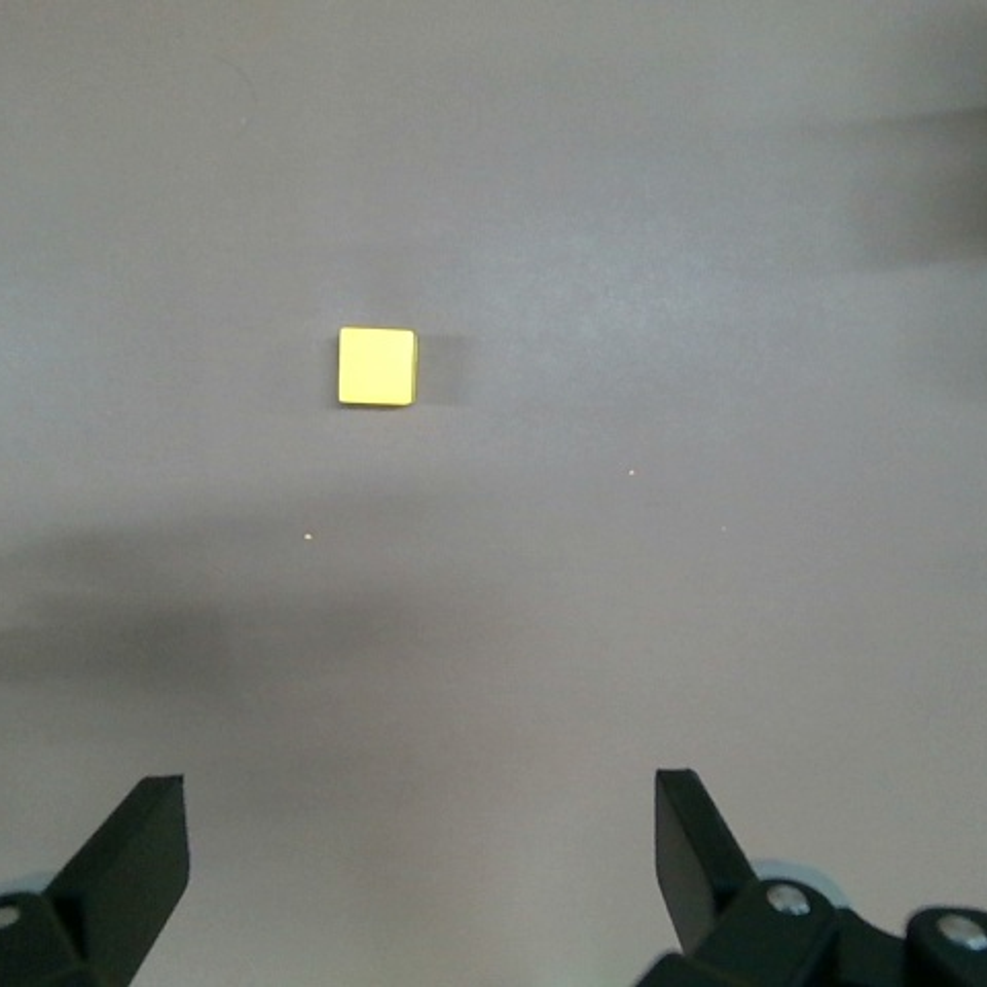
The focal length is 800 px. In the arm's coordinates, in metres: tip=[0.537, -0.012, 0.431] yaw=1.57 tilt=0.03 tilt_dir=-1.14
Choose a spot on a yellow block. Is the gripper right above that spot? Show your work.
Yellow block: at (379, 358)
Spot straight below the gripper: (469, 501)
Gap right in the image ≈ -0.057 m
Gap up in the image ≈ 0.104 m
Image right, in the arm's axes = (cos(yaw), sin(yaw)) = (cos(1.57), sin(1.57)) = (0.001, 1.000)
Image up, in the arm's axes = (-sin(yaw), cos(yaw)) = (-1.000, 0.001)
Move = gap right * image right + gap up * image up = -0.057 * (0.001, 1.000) + 0.104 * (-1.000, 0.001) = (-0.104, -0.057) m
New position = tip + move = (0.537, -0.012) + (-0.104, -0.057) = (0.433, -0.069) m
Distance to move = sqrt((-0.104)^2 + (-0.057)^2) = 0.119 m
Lined up (within 0.02 m)? 0.119 >= 0.02, so no
